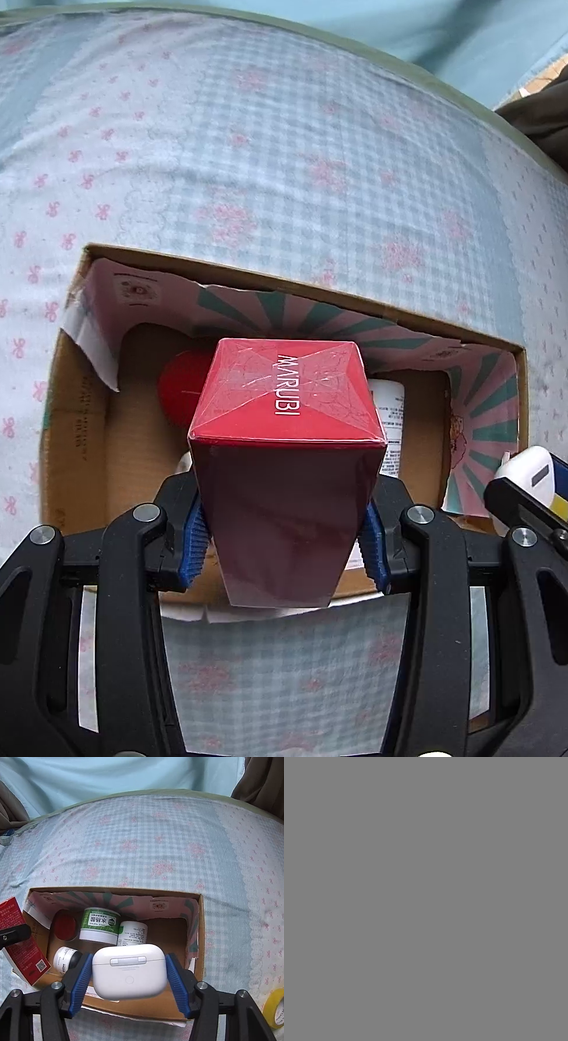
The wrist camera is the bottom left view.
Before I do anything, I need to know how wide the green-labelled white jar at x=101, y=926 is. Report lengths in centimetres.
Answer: 6.2 centimetres.
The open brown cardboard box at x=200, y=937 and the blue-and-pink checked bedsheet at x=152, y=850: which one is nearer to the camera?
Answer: The open brown cardboard box.
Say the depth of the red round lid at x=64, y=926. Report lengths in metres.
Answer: 0.276 metres.
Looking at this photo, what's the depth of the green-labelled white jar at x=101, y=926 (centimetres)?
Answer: 23.1 centimetres.
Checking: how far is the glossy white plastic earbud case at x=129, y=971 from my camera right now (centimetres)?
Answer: 10.1 centimetres.
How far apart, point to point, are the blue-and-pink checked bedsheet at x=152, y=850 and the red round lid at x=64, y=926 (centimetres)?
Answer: 25.5 centimetres.
